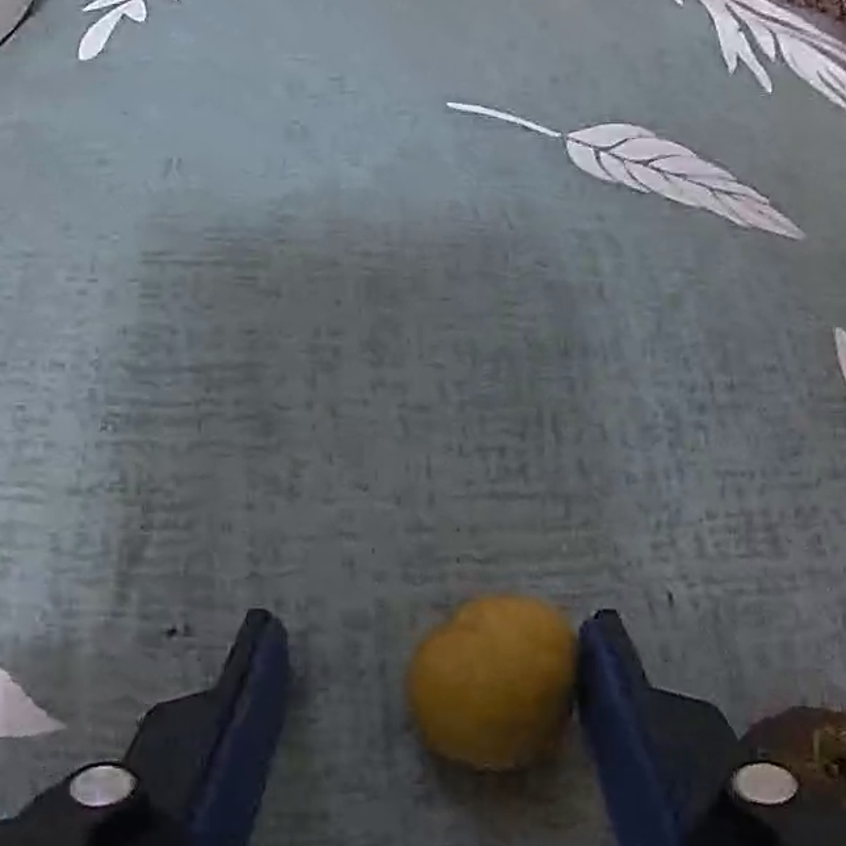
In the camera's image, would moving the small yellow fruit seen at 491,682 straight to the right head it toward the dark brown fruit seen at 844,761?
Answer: yes
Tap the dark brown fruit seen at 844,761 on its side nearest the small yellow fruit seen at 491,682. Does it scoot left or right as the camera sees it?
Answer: right
